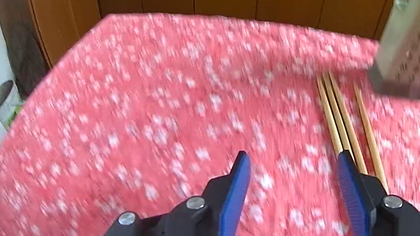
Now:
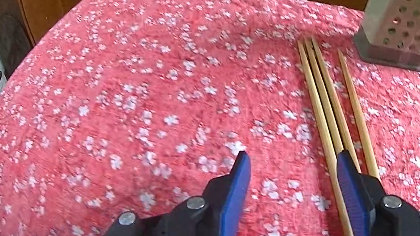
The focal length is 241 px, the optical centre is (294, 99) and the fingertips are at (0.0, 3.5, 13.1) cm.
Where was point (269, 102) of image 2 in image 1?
[292, 137]
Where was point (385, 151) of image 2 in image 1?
[396, 181]
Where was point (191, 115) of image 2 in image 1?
[221, 148]
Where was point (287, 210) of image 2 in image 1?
[311, 235]
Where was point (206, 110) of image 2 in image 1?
[235, 145]
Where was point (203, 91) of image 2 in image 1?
[230, 126]
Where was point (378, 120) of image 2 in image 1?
[391, 152]
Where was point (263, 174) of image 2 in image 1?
[289, 203]
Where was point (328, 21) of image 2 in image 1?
[343, 53]
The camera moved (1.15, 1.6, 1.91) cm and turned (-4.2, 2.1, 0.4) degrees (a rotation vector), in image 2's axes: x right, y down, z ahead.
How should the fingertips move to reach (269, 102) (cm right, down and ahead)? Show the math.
Match in image 1: (292, 137)
Lens distortion: small
With the camera's turn undone = (292, 137) rotated by (4.2, -2.1, -0.4) degrees = (283, 119)
Shift in y = 119 - 102 = 17 px
Pixels from centre = 119 - 99 = 20 px
Depth = (focal length · move down - pixels from centre · move ahead) / shift = (241 · 1.6 - 20 · 1.91) / 17 = (385.6 - 38.2) / 17 = 347.4 / 17 = 20.4 cm
Right of the camera = (x - centre x) · depth / focal length = (269 - 294) · 20.4 / 241 = -2.1 cm
Down from the camera = (y - centre y) · depth / focal length = (102 - 99) · 20.4 / 241 = 0.3 cm
Offset = (right, down, depth) - fingertips = (-2.1, 0.3, 20.4) - (0.0, 3.5, 13.1) = (-2.1, -3.2, 7.3) cm
Is that point where the fingertips would close? no
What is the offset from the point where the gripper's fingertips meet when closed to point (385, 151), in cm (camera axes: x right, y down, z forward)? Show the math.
Match in image 1: (396, 181)
Lens distortion: too large to triangulate
Estimated depth ≈ 18.5 cm
Right of the camera ≈ 7.5 cm
Down from the camera ≈ 4.4 cm
Offset = (right, down, depth) - fingertips = (7.5, 4.4, 18.5) - (0.0, 3.5, 13.1) = (7.5, 0.9, 5.4) cm
Is that point where the fingertips would close? no
